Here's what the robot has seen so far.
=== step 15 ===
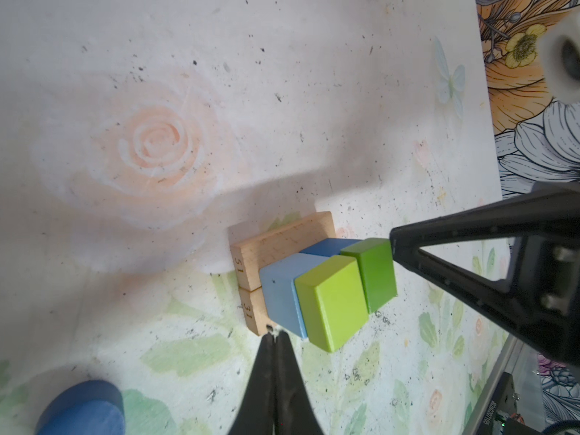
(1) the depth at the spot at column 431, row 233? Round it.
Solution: 14cm.
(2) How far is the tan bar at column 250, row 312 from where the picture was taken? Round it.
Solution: 14cm.
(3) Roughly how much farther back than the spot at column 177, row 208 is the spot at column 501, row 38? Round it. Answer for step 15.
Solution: 36cm.
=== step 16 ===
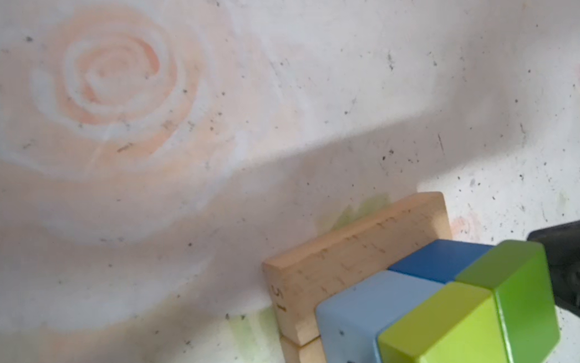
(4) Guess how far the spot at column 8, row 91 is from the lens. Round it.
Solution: 10cm.
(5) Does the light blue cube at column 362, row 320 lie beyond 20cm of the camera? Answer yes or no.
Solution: No.
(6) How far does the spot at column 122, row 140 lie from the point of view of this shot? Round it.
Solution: 11cm.
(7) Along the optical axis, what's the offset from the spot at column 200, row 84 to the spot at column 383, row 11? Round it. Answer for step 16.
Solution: 3cm.
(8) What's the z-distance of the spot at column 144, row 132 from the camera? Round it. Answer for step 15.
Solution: 12cm.
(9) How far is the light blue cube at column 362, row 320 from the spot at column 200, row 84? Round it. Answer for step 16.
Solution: 8cm.
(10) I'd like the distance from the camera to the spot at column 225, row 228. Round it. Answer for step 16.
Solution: 12cm.
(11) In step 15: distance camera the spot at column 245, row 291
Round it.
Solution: 14cm.
